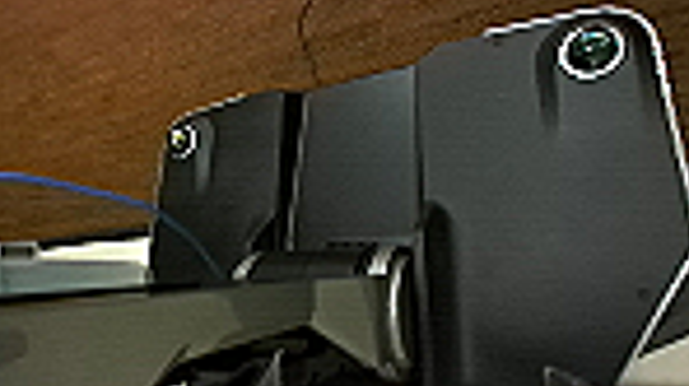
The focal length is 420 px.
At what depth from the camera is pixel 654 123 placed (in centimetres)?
38.2

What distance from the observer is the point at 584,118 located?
40.9 cm

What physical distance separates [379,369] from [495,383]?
0.383 feet

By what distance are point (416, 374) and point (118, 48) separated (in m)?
1.17

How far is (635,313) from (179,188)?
0.58 metres

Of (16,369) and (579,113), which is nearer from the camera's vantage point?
(16,369)

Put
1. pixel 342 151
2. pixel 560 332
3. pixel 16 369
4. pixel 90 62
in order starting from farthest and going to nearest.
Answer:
1. pixel 90 62
2. pixel 342 151
3. pixel 560 332
4. pixel 16 369

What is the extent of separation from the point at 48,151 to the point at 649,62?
142.2cm

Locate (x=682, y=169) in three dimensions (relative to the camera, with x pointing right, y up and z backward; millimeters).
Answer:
(291, 20, -360)

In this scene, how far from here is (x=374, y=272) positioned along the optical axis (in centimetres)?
36.0

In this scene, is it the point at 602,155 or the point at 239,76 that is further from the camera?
the point at 239,76

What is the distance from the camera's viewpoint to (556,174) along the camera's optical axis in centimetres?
40.9

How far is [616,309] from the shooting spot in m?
0.36

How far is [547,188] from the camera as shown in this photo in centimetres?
40.9

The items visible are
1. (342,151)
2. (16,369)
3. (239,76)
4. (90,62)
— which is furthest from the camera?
(90,62)

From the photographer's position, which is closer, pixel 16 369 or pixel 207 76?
pixel 16 369

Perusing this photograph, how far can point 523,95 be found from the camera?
1.434ft

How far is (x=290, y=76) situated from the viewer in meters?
0.90

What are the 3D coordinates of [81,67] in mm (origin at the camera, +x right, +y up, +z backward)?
(-748, 359, -1205)

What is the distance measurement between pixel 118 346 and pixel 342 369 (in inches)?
7.57

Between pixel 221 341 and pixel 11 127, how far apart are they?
1502 millimetres

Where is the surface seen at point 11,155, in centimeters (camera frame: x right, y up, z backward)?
(-103.6, 11.6, -131.8)

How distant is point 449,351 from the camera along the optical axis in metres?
0.40
